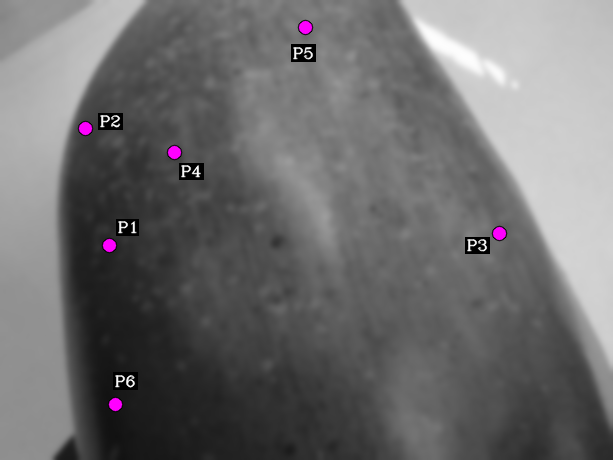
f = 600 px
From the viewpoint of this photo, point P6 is 5.2 cm away.
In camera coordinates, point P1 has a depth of 6.1 cm.
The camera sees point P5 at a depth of 6.9 cm.
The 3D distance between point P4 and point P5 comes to 2.2 cm.
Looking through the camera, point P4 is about 6.2 cm away.
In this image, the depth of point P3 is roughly 6.2 cm.
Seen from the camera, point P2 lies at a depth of 7.1 cm.
